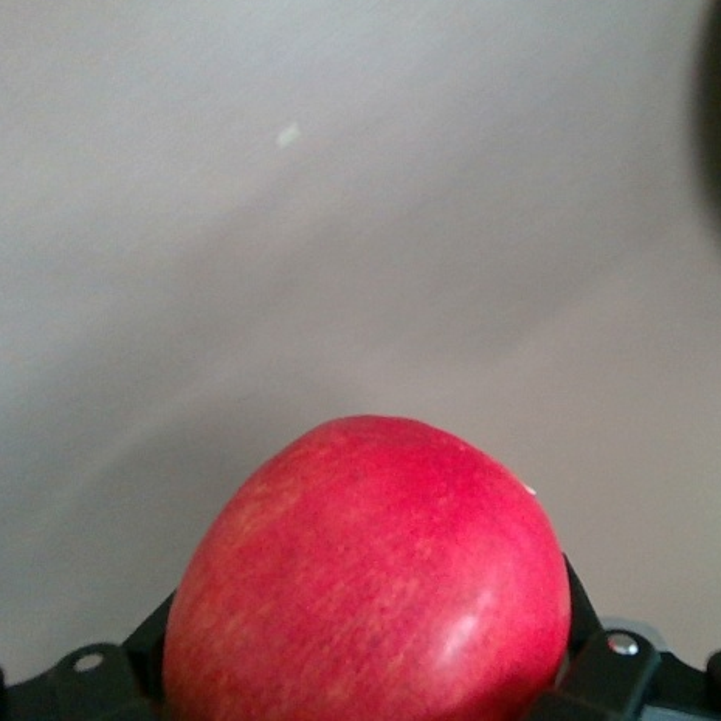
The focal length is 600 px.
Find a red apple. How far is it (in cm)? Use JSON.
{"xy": [379, 580], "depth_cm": 9.5}
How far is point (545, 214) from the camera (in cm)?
26.3
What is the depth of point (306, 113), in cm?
21.9
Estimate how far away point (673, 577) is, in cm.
37.5
